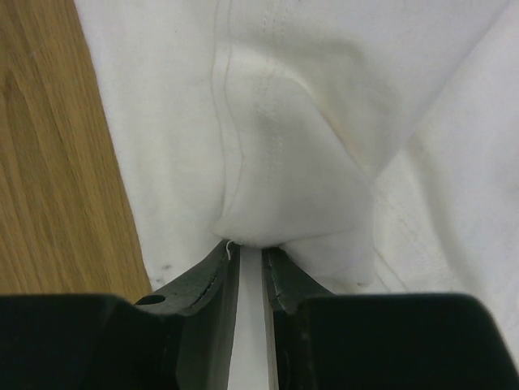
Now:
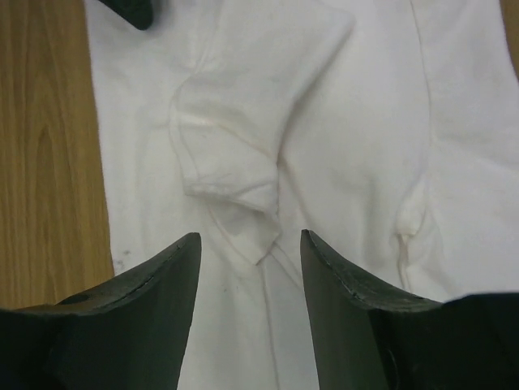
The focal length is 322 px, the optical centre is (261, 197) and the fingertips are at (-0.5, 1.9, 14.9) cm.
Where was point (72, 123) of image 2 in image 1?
[51, 69]
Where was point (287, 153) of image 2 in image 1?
[424, 130]
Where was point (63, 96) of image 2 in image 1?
[28, 20]
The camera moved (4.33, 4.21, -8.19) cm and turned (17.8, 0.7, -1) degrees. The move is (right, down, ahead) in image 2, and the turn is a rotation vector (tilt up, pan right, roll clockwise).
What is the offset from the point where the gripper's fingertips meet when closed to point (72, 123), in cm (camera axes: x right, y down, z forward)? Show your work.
Same point in image 1: (51, 69)
Lens distortion: small
With the camera's turn undone = (51, 69) rotated by (-17.8, -0.7, 1) degrees = (62, 171)
Shift in y = 171 - 123 = 48 px
Pixels from centre = 171 - 197 = -26 px
Depth = (focal length * move down - pixels from centre * move ahead) / shift = (322 * 4.21 - (-26) * (-8.19)) / 48 = (1355.62 - 212.94) / 48 = 1142.68 / 48 = 23.8 cm
Right of the camera = (x - centre x) * depth / focal length = (72 - 261) * 23.8 / 322 = -14.0 cm
Down from the camera = (y - centre y) * depth / focal length = (123 - 197) * 23.8 / 322 = -5.5 cm
From the fingertips = (right, down, depth) - fingertips = (-14.0, -5.5, 23.8) - (-0.5, 1.9, 14.9) = (-13.5, -7.4, 8.9) cm
Is that point where the fingertips would close? no
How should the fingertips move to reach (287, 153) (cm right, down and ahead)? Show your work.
Same point in image 1: (424, 130)
Lens distortion: small
With the camera's turn undone = (424, 130) rotated by (-17.8, -0.7, 1) degrees = (417, 234)
Shift in x = 417 - 287 = 130 px
Pixels from centre = 417 - 261 = 156 px
Depth = (focal length * move right - pixels from centre * move ahead) / shift = (322 * 4.33 - 156 * (-8.19)) / 130 = (1394.26 - (-1277.64)) / 130 = 2671.9 / 130 = 20.6 cm
Right of the camera = (x - centre x) * depth / focal length = (287 - 261) * 20.6 / 322 = 1.7 cm
Down from the camera = (y - centre y) * depth / focal length = (153 - 197) * 20.6 / 322 = -2.8 cm
From the fingertips = (right, down, depth) - fingertips = (1.7, -2.8, 20.6) - (-0.5, 1.9, 14.9) = (2.2, -4.7, 5.7) cm
Is that point where the fingertips would close? no
